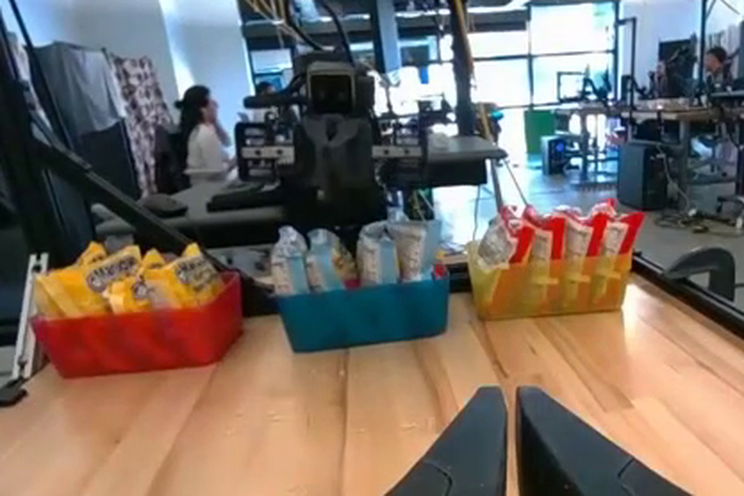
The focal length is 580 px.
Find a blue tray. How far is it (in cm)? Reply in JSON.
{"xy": [386, 313], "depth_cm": 60.8}
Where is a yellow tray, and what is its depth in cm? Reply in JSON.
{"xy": [537, 288], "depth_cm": 64.8}
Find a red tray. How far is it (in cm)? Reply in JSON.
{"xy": [165, 339], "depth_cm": 58.5}
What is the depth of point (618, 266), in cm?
64.3
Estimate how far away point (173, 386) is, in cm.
56.0
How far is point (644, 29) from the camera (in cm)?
471.1
